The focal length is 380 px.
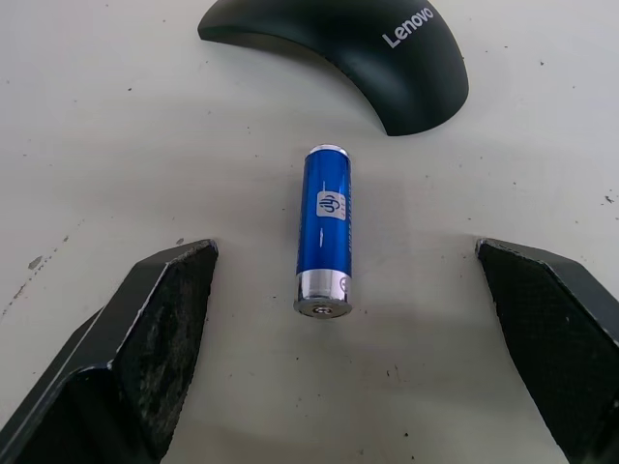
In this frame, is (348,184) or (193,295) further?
(348,184)

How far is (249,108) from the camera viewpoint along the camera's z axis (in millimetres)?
137

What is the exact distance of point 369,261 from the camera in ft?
0.344

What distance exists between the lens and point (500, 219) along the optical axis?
11.1cm

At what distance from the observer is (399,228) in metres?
0.110

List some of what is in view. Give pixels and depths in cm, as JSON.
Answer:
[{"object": "blue battery", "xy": [326, 230], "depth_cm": 9.5}]

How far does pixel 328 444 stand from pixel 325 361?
1.8cm

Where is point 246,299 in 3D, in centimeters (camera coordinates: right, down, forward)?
(-1.6, 1.9, 9.9)

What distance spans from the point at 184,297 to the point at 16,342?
2.00 inches

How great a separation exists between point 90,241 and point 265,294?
0.177 ft

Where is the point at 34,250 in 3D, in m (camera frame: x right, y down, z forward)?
(-0.078, 0.007, 0.108)

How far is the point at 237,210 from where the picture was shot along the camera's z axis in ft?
0.371

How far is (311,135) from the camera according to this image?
0.425 feet

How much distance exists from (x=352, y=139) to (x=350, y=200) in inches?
1.23

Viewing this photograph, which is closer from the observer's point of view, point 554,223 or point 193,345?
point 193,345

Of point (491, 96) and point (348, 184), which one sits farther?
point (491, 96)

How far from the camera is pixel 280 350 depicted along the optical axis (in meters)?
0.093

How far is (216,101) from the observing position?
5.48 inches
